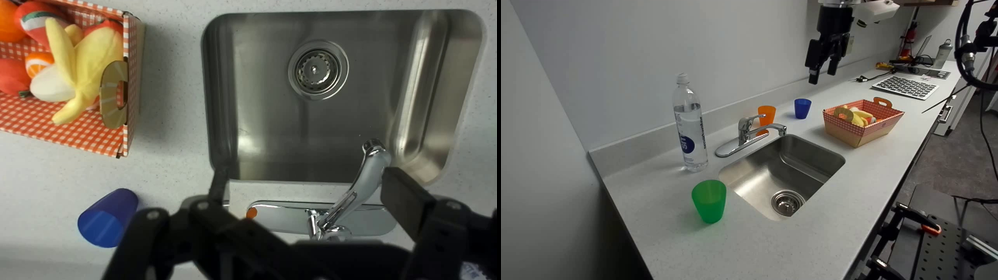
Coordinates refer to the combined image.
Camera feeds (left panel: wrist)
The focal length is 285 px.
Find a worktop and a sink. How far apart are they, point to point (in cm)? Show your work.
Worktop: at (175, 163), depth ≈ 49.2 cm
Sink: at (267, 128), depth ≈ 61.8 cm
Difference in the image plane ≈ 18.1 cm
Depth difference = 61.8 - 49.2 = 12.6 cm
Distance = √(difference in the image plane² + depth difference²) = √(18.1² + 12.6²) = 22.1 cm
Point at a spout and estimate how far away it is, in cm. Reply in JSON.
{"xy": [366, 173], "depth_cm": 30.8}
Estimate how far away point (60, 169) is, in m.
0.517
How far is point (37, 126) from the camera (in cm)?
38.7
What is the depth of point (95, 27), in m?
0.358
